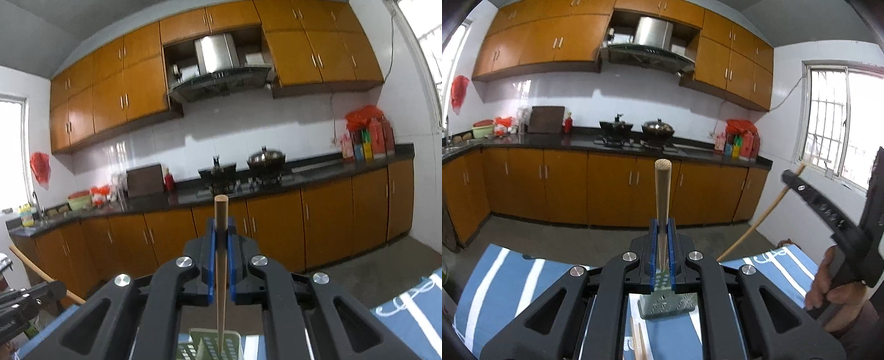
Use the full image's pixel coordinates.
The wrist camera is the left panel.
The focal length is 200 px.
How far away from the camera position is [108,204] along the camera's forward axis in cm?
181.8

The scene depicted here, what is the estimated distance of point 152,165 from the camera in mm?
1925

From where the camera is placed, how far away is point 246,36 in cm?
149.0

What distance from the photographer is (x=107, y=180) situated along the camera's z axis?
2048mm

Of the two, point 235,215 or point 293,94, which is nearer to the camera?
point 235,215

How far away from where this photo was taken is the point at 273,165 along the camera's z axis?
4.878ft

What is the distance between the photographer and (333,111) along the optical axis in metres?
1.683

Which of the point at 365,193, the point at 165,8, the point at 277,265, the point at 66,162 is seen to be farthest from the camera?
the point at 66,162

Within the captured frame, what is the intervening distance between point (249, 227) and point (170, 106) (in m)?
1.134

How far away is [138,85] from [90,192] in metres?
1.336

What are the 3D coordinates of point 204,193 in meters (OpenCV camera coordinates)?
(-0.130, 0.106, 1.526)

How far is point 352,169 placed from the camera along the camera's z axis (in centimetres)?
125.4

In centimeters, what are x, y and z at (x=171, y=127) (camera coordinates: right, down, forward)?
(-48.8, -51.8, 189.1)

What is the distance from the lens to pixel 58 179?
5.959 feet

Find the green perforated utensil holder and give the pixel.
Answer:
(210, 357)

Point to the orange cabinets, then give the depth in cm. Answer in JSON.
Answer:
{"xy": [325, 222], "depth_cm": 127.3}

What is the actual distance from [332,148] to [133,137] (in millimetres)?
2053

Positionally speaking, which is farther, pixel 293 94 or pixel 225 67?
pixel 293 94

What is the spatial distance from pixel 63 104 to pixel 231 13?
2.028m
